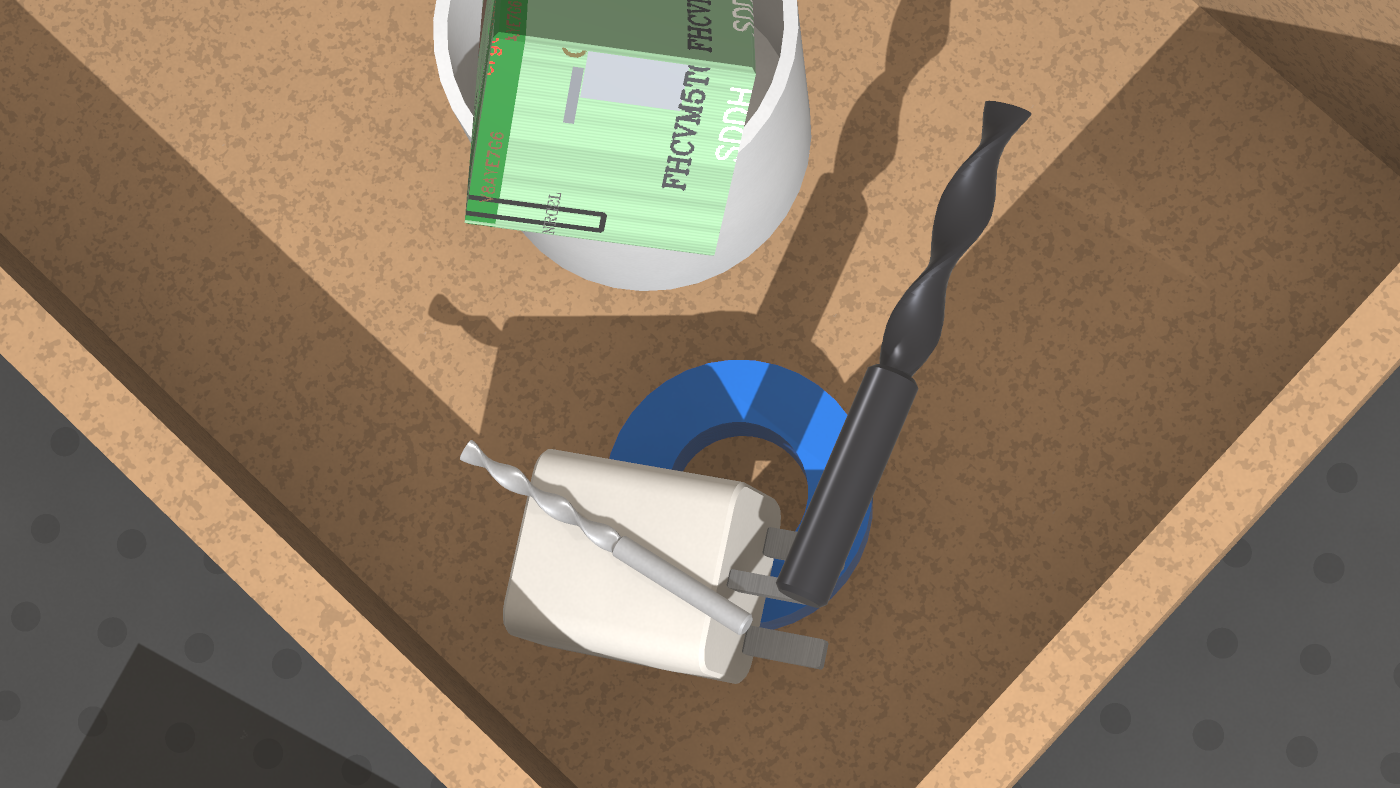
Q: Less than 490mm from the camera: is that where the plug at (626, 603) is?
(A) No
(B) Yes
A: (A)
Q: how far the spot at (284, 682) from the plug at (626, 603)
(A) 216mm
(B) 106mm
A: (B)
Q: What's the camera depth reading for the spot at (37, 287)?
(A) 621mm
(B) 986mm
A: (A)
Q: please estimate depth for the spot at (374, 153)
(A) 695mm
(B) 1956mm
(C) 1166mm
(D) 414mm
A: (A)
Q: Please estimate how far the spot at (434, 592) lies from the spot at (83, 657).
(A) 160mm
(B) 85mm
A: (B)
